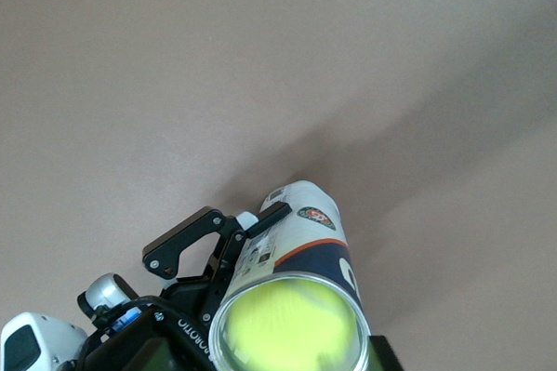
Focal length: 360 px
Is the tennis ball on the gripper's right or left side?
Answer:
Right.
